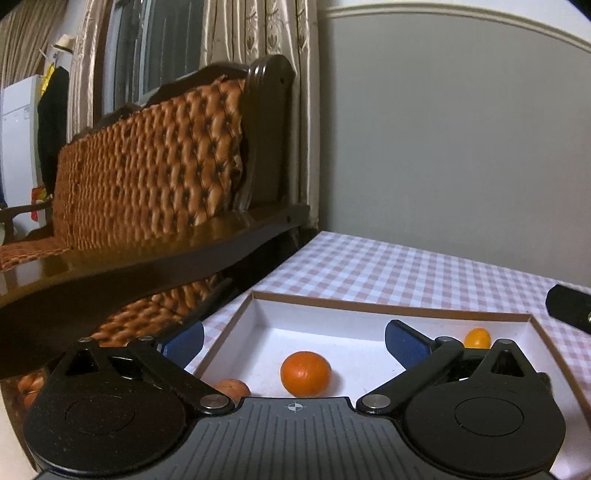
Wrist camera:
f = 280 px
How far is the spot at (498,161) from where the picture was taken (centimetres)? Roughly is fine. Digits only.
42

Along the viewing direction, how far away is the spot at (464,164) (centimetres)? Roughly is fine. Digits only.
46

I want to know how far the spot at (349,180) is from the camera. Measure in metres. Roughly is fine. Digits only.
0.60

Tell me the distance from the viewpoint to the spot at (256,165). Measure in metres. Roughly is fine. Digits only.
0.50

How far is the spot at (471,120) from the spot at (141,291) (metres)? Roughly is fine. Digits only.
0.62

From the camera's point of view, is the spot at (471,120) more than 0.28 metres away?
Yes.

